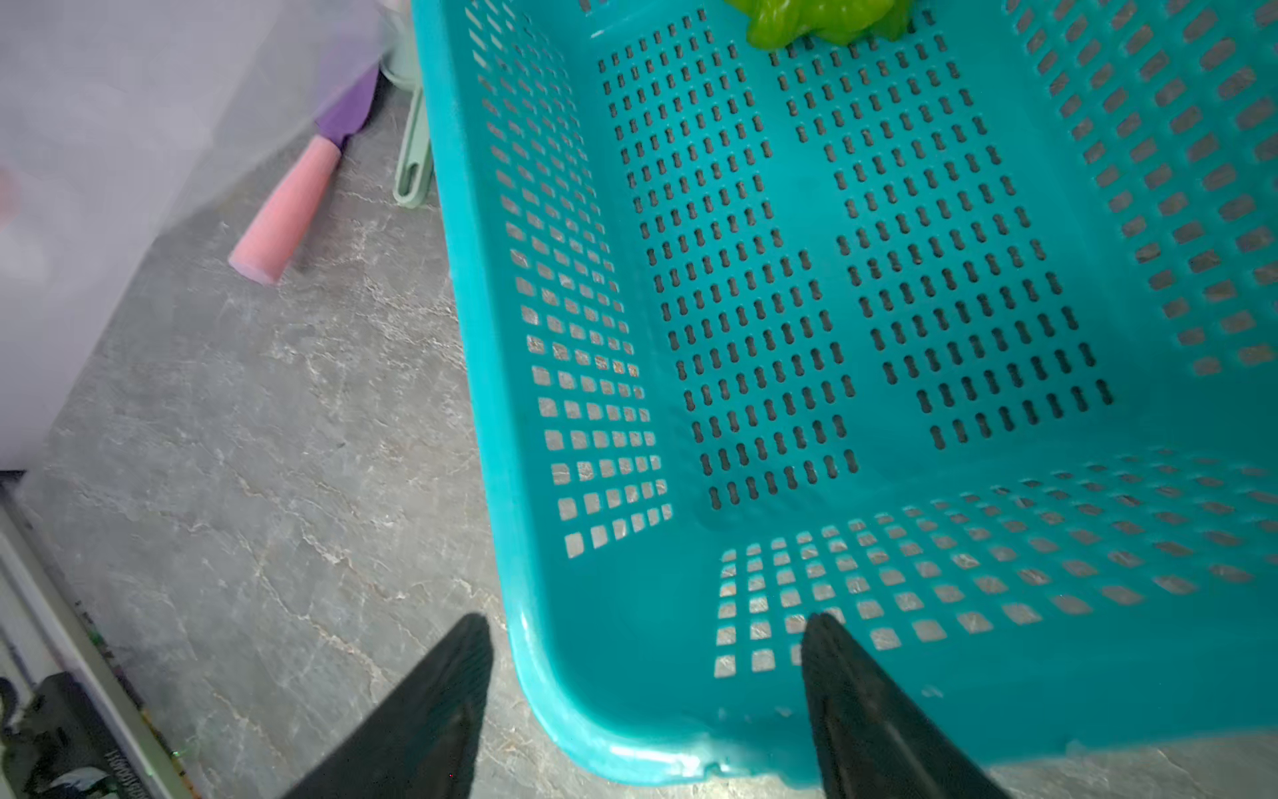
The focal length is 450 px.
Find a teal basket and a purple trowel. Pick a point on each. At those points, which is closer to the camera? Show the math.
Teal basket: at (867, 311), depth ≈ 20.8 cm
Purple trowel: at (273, 237), depth ≈ 28.9 cm
Compare the depths: 20.8 < 28.9
Closer to the camera: teal basket
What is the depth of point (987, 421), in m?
0.188
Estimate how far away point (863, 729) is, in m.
0.071
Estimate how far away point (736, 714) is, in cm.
10.7
